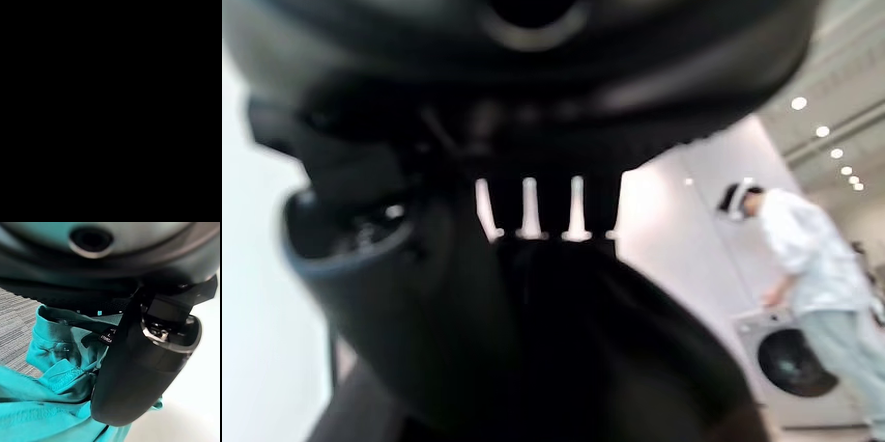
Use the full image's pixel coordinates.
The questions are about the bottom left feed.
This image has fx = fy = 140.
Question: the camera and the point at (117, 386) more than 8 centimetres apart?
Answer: No

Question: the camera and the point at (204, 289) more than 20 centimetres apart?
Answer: No

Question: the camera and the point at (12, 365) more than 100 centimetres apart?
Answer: No

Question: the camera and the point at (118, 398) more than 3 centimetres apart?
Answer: Yes

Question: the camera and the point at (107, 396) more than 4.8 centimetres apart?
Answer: Yes

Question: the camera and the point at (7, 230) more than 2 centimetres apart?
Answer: Yes

